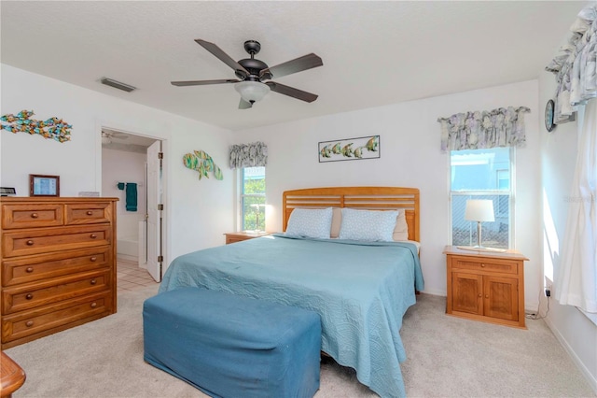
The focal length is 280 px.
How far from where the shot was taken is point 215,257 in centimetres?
251

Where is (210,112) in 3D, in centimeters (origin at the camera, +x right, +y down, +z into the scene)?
(-127, -124, 401)

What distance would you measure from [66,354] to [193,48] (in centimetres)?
259

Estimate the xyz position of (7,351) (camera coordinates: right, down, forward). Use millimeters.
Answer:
(-2253, 1183, 2162)

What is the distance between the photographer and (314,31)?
2.05 meters

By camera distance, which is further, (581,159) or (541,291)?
(541,291)

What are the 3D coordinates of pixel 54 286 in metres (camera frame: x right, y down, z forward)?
(-2.19, 0.78, 2.51)

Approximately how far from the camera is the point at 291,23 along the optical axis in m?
1.97

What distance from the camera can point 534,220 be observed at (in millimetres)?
2953

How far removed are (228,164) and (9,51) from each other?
301cm

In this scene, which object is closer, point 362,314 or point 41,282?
point 362,314

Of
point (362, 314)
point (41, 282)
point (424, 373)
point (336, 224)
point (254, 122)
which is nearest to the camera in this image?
point (362, 314)

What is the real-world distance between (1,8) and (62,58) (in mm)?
661

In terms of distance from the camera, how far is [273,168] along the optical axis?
15.5 feet

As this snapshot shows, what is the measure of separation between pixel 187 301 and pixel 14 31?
2365 millimetres

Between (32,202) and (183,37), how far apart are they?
1881 millimetres

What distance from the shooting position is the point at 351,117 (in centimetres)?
399

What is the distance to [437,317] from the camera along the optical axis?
108 inches

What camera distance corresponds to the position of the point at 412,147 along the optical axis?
357cm

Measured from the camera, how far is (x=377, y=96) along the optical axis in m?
3.41

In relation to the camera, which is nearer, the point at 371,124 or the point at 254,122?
the point at 371,124

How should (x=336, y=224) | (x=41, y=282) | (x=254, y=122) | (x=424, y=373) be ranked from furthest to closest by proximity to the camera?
(x=254, y=122), (x=336, y=224), (x=41, y=282), (x=424, y=373)

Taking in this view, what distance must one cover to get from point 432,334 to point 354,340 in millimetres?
1209
